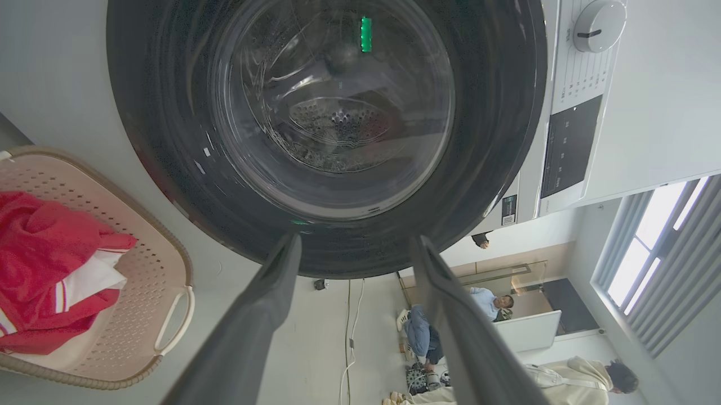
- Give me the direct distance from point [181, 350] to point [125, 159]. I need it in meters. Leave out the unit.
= 0.416
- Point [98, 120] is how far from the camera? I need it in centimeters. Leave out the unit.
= 29.5
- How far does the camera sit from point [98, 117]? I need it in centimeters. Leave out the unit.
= 29.3
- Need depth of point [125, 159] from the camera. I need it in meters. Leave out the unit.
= 0.331
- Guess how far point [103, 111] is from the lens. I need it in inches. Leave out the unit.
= 11.4
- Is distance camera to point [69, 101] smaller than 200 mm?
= no
